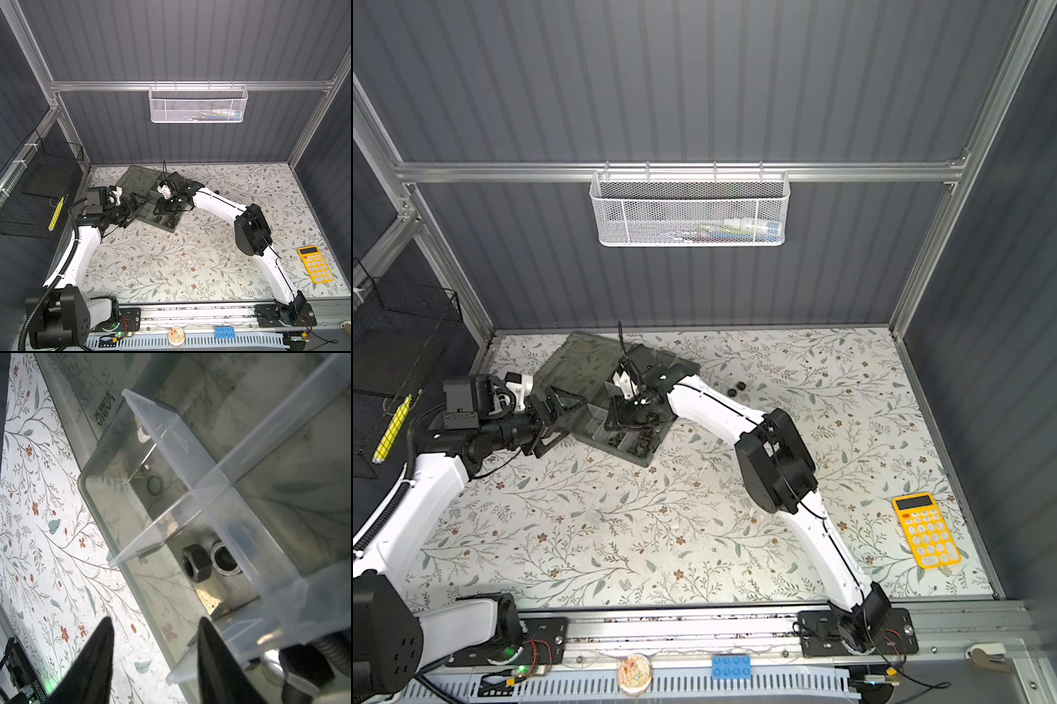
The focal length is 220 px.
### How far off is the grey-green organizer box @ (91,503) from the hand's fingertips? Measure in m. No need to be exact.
0.09

